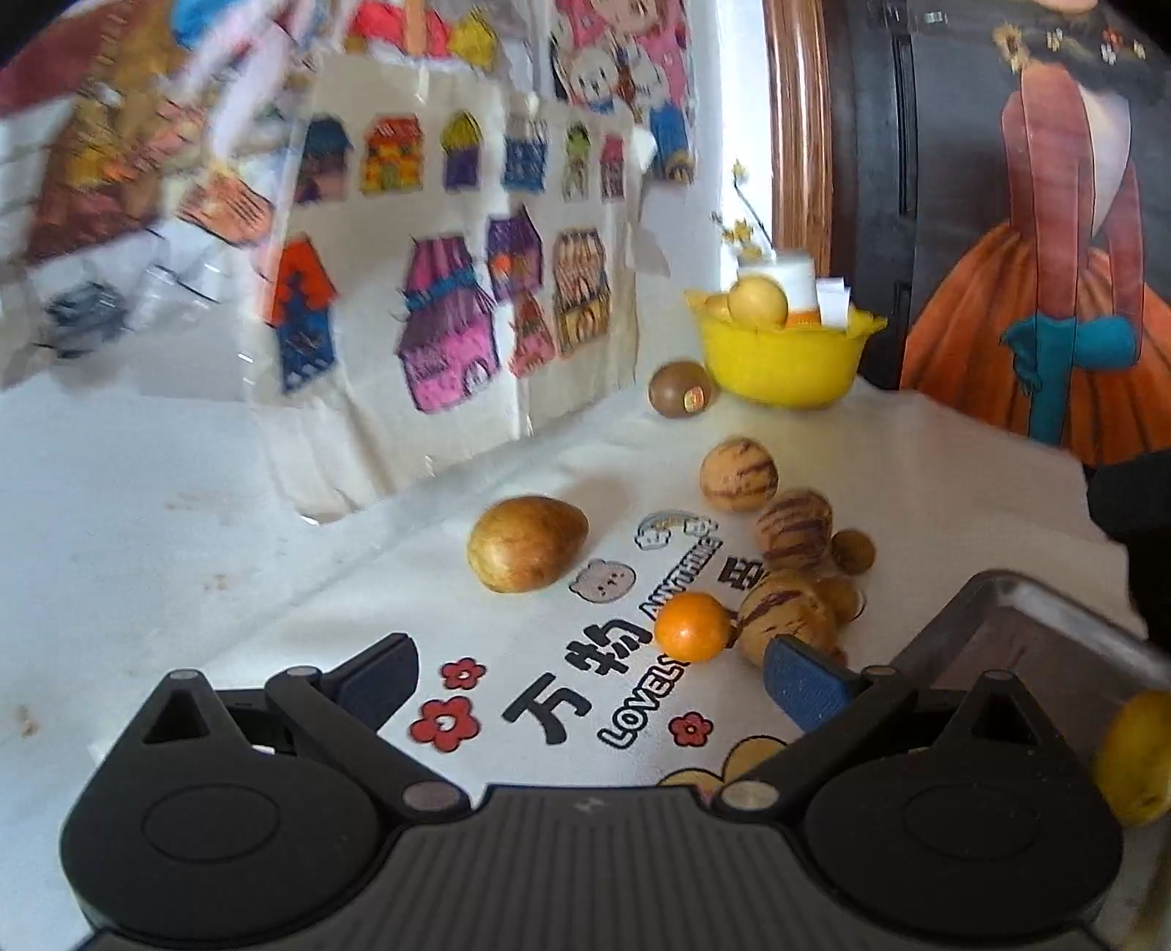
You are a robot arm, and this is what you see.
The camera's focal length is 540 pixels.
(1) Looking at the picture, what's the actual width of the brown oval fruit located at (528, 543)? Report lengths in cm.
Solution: 6.6 centimeters
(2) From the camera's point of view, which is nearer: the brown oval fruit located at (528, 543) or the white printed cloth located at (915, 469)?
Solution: the brown oval fruit
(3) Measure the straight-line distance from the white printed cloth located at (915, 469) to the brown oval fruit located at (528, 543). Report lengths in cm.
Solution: 35.5 centimeters
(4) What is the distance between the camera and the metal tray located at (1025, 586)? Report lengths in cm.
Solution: 25.6 centimeters
